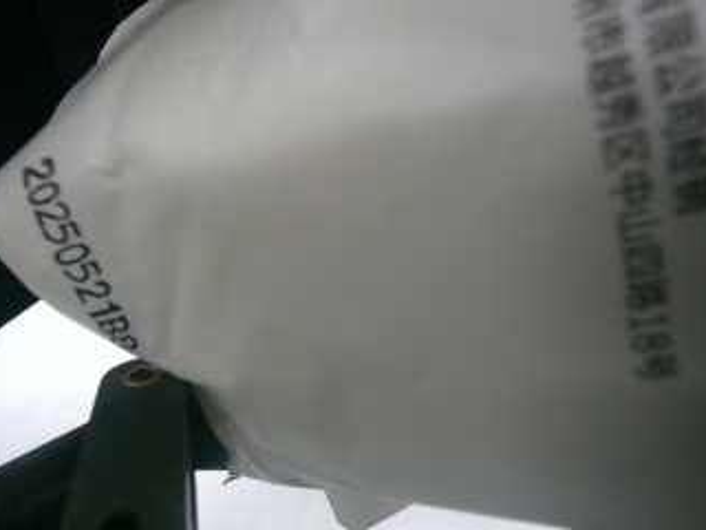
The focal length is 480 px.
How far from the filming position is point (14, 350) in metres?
0.33

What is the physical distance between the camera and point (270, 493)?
19.9 centimetres

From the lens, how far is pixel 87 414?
26.0 cm

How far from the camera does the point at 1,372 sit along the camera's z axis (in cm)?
31.0

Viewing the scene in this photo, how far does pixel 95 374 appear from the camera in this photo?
0.29m

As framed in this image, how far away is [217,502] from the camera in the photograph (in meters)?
0.20

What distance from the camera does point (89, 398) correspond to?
271 millimetres
